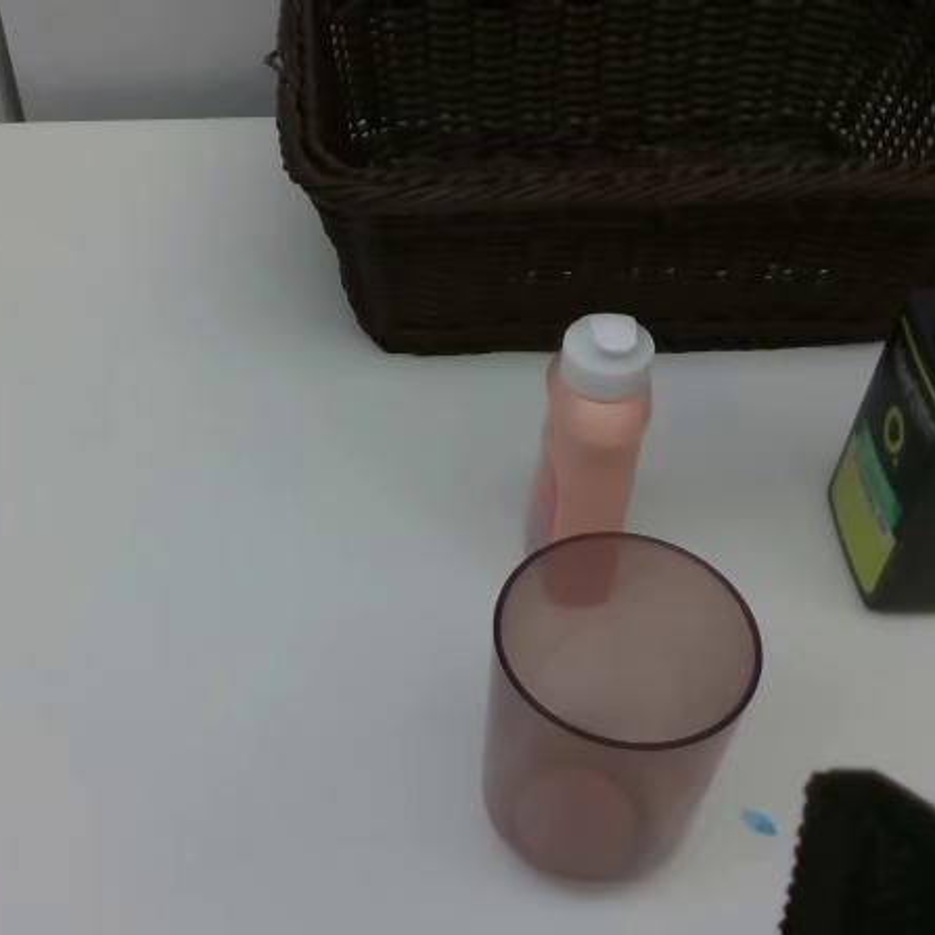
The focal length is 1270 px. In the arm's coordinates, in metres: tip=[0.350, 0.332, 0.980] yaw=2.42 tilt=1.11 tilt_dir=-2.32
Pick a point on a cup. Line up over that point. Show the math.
Cup: pixel (622, 701)
Going straight down, the gripper lands: below the image
Error right in the image ≈ 0.096 m
Error up in the image ≈ 0.156 m
Image right, in the arm's axes = (cos(yaw), sin(yaw)) = (cos(2.42), sin(2.42)) = (-0.751, 0.661)
Image up, in the arm's axes = (-sin(yaw), cos(yaw)) = (-0.661, -0.751)
Move = error right · image right + error up · image up = 0.096 · (-0.751, 0.661) + 0.156 · (-0.661, -0.751) = (-0.175, -0.054) m
Target = tip + move = (0.350, 0.332) + (-0.175, -0.054) = (0.175, 0.278) m
Length of the move = √((-0.175)² + (-0.054)²) = 0.183 m
Lined up to begin with (within 0.02 m)? 0.183 ≥ 0.02, so no
